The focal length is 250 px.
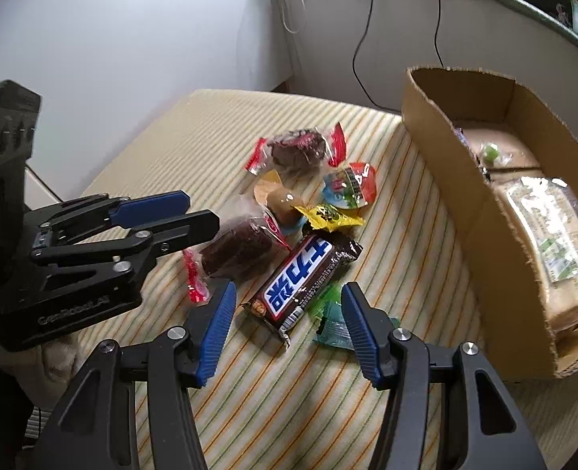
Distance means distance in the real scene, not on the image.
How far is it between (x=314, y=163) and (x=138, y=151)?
0.26 metres

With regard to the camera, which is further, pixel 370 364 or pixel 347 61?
pixel 347 61

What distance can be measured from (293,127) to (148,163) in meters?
0.18

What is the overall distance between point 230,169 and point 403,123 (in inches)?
7.00

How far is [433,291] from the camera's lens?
133 mm

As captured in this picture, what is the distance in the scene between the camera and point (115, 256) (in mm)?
87

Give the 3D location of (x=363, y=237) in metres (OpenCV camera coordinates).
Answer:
(0.051, 0.002, 0.161)

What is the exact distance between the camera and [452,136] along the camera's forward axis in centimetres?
11.9

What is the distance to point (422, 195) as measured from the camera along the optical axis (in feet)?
0.55

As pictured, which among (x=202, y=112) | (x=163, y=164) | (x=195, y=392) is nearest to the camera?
(x=195, y=392)

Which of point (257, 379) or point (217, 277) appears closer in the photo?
point (257, 379)

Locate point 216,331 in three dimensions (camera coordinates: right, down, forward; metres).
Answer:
(-0.027, 0.035, 0.082)

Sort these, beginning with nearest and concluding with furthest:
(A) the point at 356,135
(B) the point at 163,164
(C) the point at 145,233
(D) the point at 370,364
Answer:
(D) the point at 370,364 → (C) the point at 145,233 → (A) the point at 356,135 → (B) the point at 163,164

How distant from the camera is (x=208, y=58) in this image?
1.183 feet

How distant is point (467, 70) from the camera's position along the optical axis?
0.507ft

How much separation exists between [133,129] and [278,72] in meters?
0.40

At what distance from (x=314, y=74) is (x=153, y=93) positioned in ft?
1.32

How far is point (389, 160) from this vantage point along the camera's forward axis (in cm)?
19.1

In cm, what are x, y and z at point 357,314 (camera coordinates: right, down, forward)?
(2.6, 3.1, 8.9)

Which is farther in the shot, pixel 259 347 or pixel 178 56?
pixel 178 56

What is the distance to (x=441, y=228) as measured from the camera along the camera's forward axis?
15.2 cm

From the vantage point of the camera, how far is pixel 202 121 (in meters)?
0.28

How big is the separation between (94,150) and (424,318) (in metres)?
0.44
